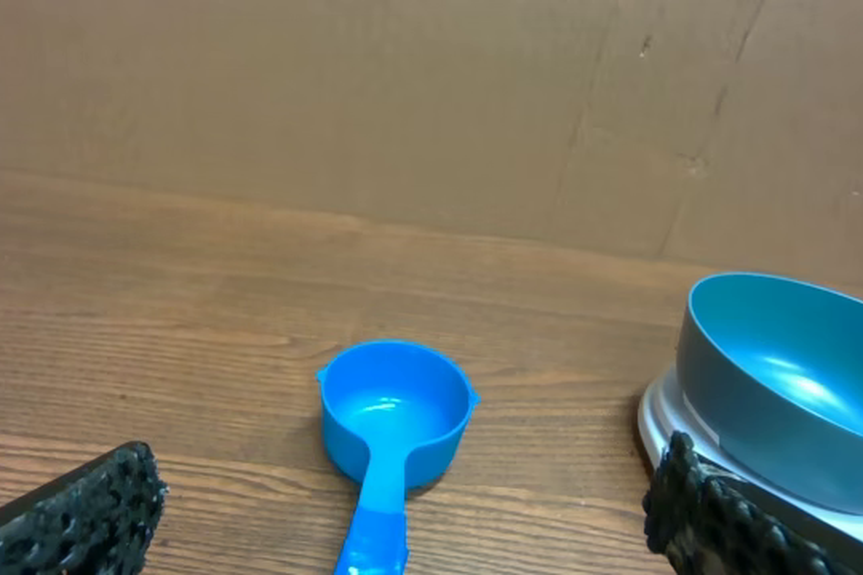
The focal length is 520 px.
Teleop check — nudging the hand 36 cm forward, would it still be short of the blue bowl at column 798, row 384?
No

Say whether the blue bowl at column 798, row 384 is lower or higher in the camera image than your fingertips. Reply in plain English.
In the camera image, the blue bowl at column 798, row 384 appears higher than the fingertips.

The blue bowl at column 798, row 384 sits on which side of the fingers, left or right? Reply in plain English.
Relative to my fingers, the blue bowl at column 798, row 384 is on my right.

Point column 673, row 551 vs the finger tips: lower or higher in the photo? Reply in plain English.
Point column 673, row 551 is lower in the photo.

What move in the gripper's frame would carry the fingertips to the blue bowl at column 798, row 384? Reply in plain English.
The TCP reaches the blue bowl at column 798, row 384 after a tool-frame translation of 27.0 cm to the right, 14.8 cm down and 22.6 cm forward.

